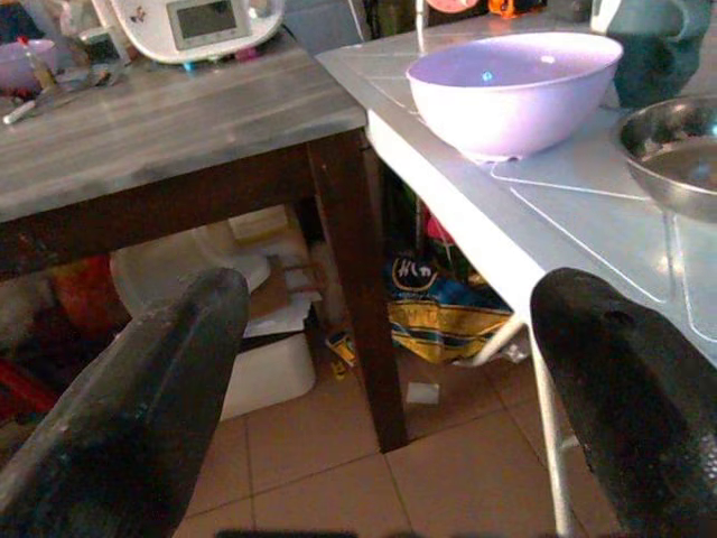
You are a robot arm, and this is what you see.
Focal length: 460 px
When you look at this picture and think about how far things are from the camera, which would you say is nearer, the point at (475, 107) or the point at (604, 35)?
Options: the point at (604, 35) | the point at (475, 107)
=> the point at (475, 107)
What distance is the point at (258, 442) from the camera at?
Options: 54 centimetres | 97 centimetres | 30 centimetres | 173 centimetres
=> 97 centimetres
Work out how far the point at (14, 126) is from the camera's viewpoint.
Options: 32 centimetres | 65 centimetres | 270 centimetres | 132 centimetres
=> 65 centimetres
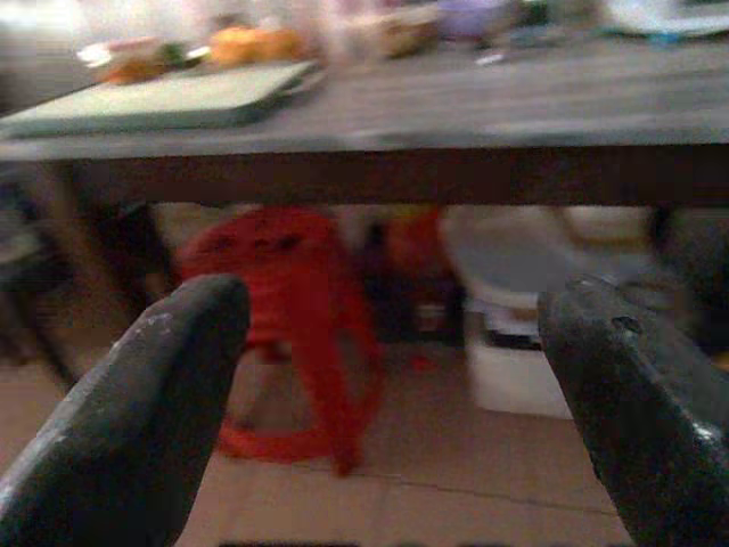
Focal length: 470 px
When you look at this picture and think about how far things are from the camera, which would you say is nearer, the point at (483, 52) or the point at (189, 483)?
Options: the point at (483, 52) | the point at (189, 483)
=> the point at (189, 483)
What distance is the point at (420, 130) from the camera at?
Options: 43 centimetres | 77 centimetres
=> 43 centimetres
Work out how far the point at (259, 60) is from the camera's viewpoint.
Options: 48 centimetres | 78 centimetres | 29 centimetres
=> 78 centimetres
